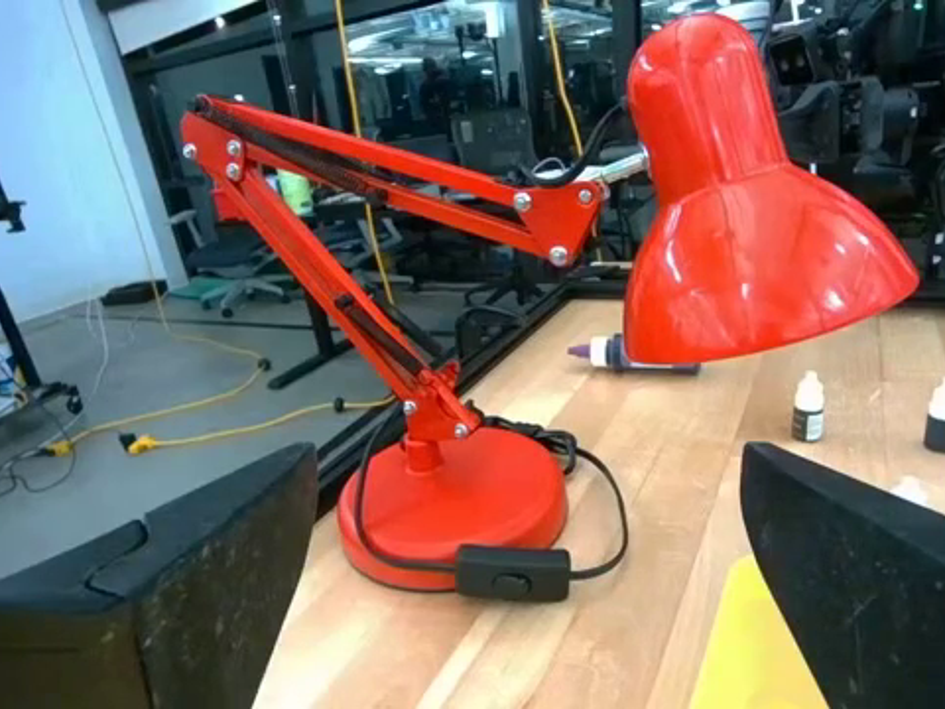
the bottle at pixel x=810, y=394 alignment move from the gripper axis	216 mm right / 114 mm down
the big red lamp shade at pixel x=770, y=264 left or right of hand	right
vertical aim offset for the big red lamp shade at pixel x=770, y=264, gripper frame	8 mm up
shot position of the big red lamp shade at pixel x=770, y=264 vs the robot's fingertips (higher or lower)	higher
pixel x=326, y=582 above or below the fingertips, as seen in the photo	below
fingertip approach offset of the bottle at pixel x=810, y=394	303 mm
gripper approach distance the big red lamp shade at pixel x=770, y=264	141 mm
